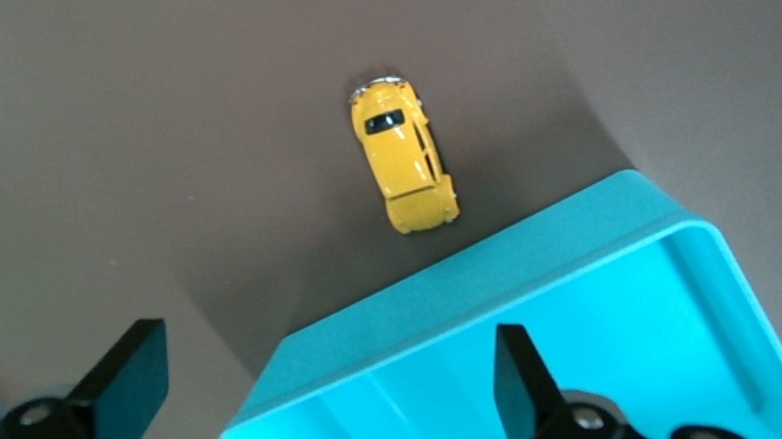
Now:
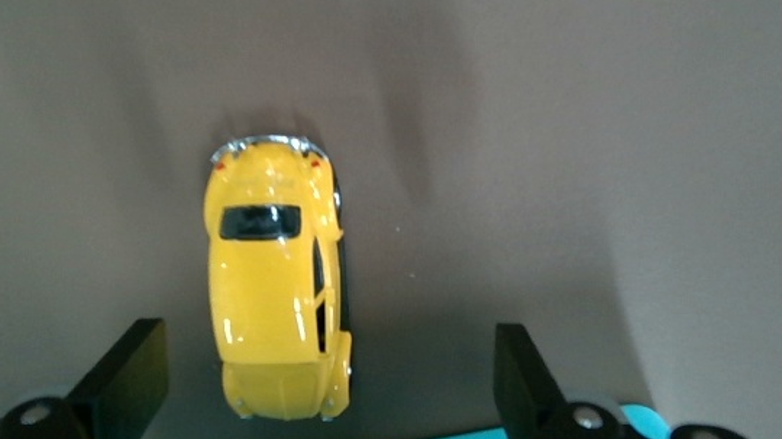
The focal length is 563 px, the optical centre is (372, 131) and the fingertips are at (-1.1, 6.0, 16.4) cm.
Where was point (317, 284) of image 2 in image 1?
[421, 146]
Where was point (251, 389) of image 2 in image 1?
[404, 212]
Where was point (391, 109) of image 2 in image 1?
[433, 48]
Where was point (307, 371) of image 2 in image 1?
[430, 192]
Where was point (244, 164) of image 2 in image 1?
[366, 98]
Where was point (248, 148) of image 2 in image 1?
[366, 90]
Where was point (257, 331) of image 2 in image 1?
[399, 180]
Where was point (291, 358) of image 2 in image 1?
[420, 185]
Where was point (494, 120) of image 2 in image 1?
[490, 35]
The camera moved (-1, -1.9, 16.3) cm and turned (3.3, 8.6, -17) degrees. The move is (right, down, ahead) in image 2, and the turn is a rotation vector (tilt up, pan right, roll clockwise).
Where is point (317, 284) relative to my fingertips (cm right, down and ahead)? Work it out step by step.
Same point in image 1: (421, 146)
Lens distortion: small
Corrected for the turn = (421, 146) rotated by (-3.3, -8.6, 17) degrees = (326, 179)
Parallax in y = 179 - 284 = -105 px
Pixels from centre = 179 - 131 = 48 px
Depth = (focal length * move down - pixels from centre * move ahead) / parallax = (563 * (-1.9) - 48 * 16.3) / (-105) = (-1069.7 - 782.4) / (-105) = -1852.1 / (-105) = 17.6 cm
Right of the camera = (x - centre x) * depth / focal length = (317 - 372) * 17.6 / 563 = -1.7 cm
Down from the camera = (y - centre y) * depth / focal length = (284 - 131) * 17.6 / 563 = 4.8 cm
Offset = (right, down, depth) - fingertips = (-1.7, 4.8, 17.6) - (-1.1, 6.0, 16.4) = (-0.6, -1.2, 1.2) cm
Would the fingertips close on that exact spot? maybe
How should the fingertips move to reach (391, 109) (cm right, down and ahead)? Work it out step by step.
Same point in image 1: (433, 48)
Lens distortion: small
Corrected for the turn = (433, 48) rotated by (-3.3, -8.6, 17) degrees = (366, 90)
Parallax in x = 366 - 391 = -25 px
Pixels from centre = 366 - 372 = -6 px
Depth = (focal length * move right - pixels from centre * move ahead) / parallax = (563 * (-1) - (-6) * 16.3) / (-25) = (-563 - (-97.8)) / (-25) = -465.2 / (-25) = 18.6 cm
Right of the camera = (x - centre x) * depth / focal length = (391 - 372) * 18.6 / 563 = 0.6 cm
Down from the camera = (y - centre y) * depth / focal length = (109 - 131) * 18.6 / 563 = -0.7 cm
Offset = (right, down, depth) - fingertips = (0.6, -0.7, 18.6) - (-1.1, 6.0, 16.4) = (1.7, -6.7, 2.2) cm
Would the fingertips close on that exact spot? no
